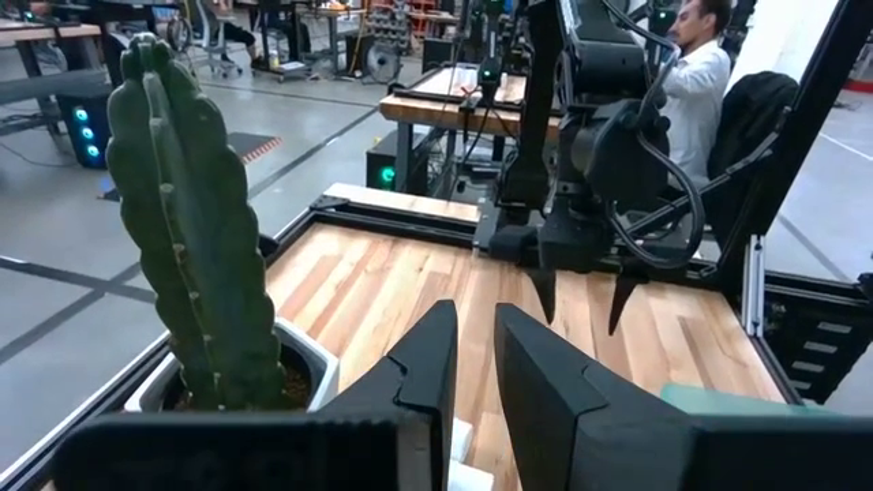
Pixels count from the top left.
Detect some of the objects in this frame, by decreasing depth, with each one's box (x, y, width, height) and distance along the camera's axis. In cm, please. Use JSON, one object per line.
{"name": "black computer tower", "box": [345, 31, 30, 45], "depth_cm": 581.3}
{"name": "black office chair", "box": [190, 1, 53, 77], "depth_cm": 547.3}
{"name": "black computer tower", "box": [56, 83, 56, 86], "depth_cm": 292.9}
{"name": "black computer tower", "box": [366, 131, 64, 64], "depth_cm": 230.1}
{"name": "black office chair", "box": [704, 71, 95, 177], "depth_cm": 182.8}
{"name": "wooden workbench", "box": [379, 68, 180, 72], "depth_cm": 178.9}
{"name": "wooden workbench", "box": [267, 184, 515, 307], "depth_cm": 65.8}
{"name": "white plant pot", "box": [124, 318, 216, 94], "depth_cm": 35.1}
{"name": "green cactus", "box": [106, 33, 187, 378], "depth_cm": 22.5}

